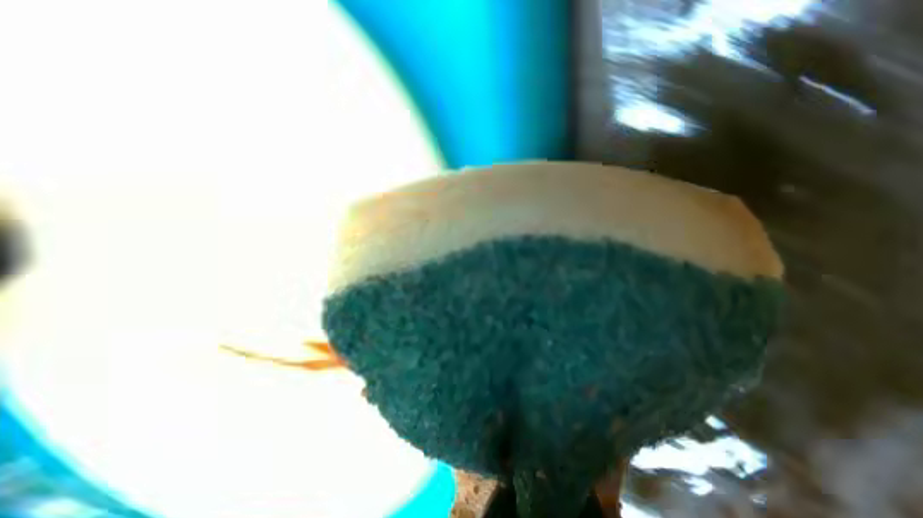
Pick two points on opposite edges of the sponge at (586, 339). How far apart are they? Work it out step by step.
True size ≈ 4.9 cm
Edge pixels: (451, 173), (667, 438)
Size in the image = √((667 - 451)² + (438 - 173)²) = 342 px
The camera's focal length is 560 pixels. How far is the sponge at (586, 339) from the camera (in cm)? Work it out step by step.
Distance from the camera = focal length × true size / size in the image = 560 × 4.9 / 342 = 8.0 cm
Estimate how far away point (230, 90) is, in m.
0.158
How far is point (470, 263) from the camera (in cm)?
7.1
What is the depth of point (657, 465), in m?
0.156
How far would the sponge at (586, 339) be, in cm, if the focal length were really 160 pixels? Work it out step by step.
Distance from the camera = focal length × true size / size in the image = 160 × 4.9 / 342 = 2.3 cm
